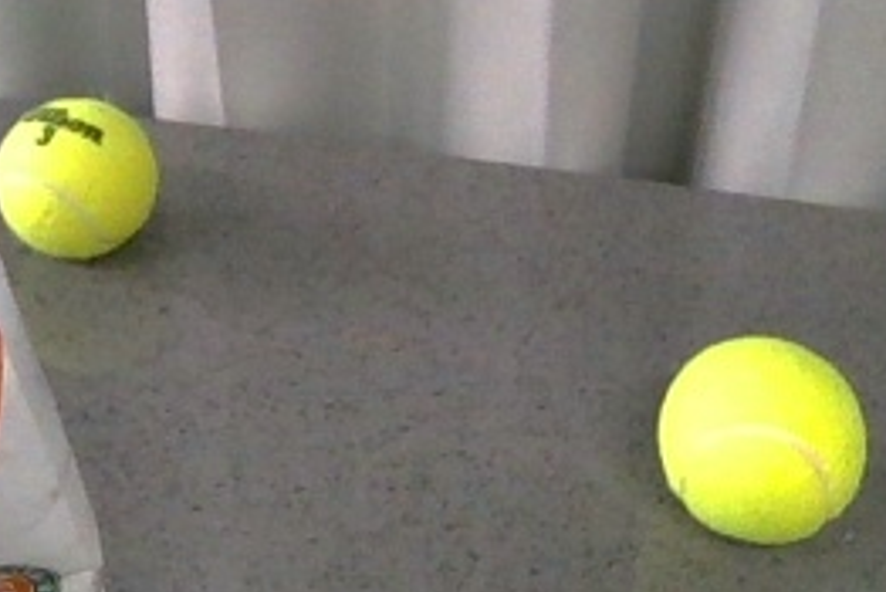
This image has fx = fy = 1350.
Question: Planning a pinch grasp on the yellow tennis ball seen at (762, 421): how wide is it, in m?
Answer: 0.065

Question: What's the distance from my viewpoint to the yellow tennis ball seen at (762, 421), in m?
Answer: 0.430

